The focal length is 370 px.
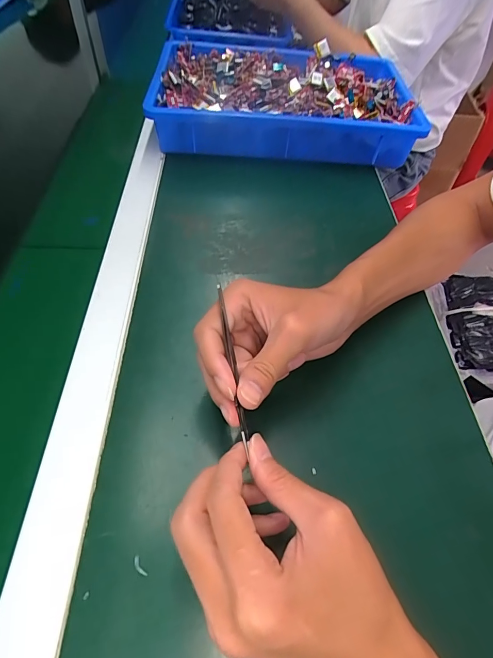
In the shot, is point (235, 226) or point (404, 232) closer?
point (404, 232)

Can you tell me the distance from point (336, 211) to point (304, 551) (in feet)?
1.296

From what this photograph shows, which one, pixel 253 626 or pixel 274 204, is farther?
pixel 274 204

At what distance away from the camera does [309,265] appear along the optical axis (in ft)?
1.326

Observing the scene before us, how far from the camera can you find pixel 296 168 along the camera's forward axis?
0.519 m

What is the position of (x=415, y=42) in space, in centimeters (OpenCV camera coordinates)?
(28.2, -47.7, 61.9)

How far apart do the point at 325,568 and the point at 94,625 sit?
0.143 metres

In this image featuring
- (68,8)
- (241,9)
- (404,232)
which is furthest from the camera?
(68,8)

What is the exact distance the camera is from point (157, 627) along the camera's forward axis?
21.8 centimetres

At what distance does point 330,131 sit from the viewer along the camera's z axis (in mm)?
484

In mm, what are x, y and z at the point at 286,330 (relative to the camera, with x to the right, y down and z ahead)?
(27, 1, 246)

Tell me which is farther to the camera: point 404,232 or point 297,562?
point 404,232

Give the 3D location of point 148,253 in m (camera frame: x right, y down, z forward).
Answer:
(-0.104, -0.080, 0.394)

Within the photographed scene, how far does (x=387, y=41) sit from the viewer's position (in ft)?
2.046

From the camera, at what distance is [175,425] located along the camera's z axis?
0.946ft

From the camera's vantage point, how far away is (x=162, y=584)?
0.231m

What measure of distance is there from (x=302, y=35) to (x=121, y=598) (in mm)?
960

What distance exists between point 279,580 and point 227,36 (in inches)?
33.52

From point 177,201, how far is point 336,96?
0.279 metres

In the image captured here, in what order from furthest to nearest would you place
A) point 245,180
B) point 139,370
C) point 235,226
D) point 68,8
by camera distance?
point 68,8
point 245,180
point 235,226
point 139,370

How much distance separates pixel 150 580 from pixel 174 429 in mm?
97

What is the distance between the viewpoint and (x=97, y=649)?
20.9 cm

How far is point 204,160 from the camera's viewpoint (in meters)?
0.506
